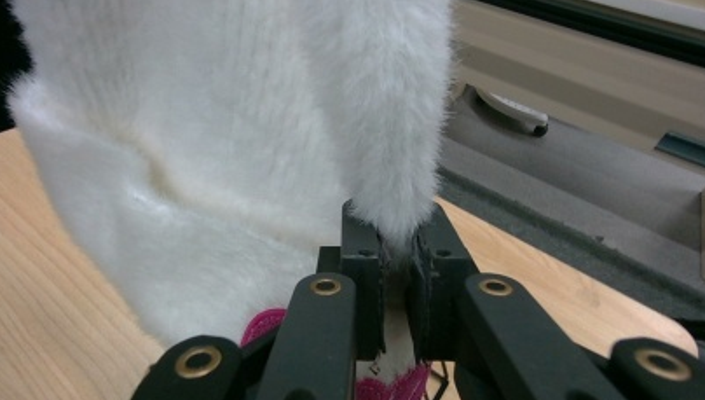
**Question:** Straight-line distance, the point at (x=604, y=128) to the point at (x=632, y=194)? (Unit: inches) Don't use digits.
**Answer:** Nineteen inches.

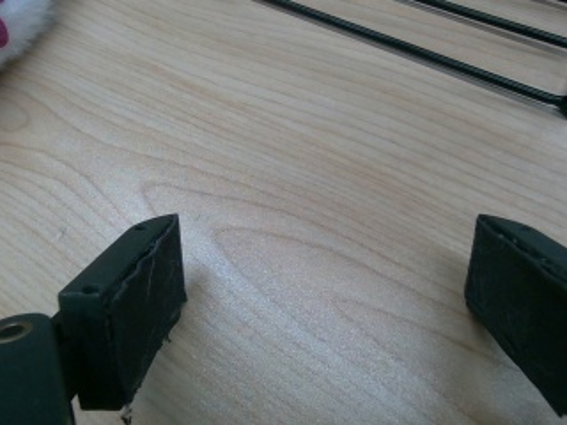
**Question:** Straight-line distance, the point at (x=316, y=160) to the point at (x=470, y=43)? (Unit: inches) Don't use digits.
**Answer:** Three inches.

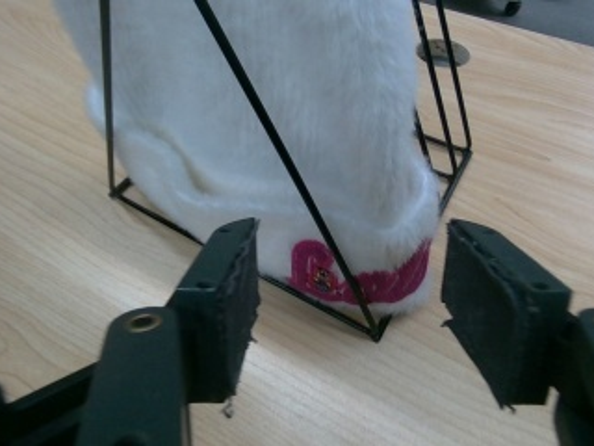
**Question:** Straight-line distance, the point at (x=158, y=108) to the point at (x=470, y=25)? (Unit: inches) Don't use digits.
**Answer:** Thirteen inches.

